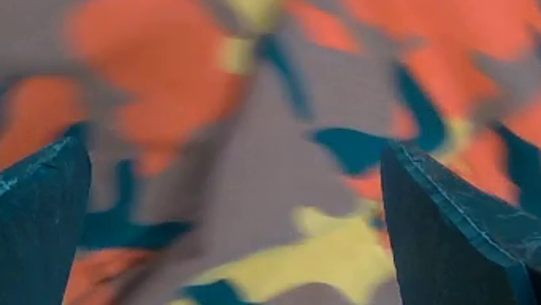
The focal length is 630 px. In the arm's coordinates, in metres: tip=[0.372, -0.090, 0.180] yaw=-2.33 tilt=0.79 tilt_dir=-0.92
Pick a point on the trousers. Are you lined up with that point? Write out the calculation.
Trousers: at (283, 16)
Spot straight below the gripper: (195, 86)
Error right in the image: about 0.043 m
Error up in the image: about 0.032 m
Image right, in the arm's axes = (cos(yaw), sin(yaw)) = (cos(-2.33), sin(-2.33)) = (-0.688, -0.725)
Image up, in the arm's axes = (-sin(yaw), cos(yaw)) = (0.725, -0.688)
Move = error right * image right + error up * image up = 0.043 * (-0.688, -0.725) + 0.032 * (0.725, -0.688) = (-0.006, -0.053) m
Goal = tip + move = (0.372, -0.090) + (-0.006, -0.053) = (0.366, -0.143) m
Length of the move = sqrt((-0.006)^2 + (-0.053)^2) = 0.053 m
Lined up (within 0.02 m)? 0.053 >= 0.02, so no
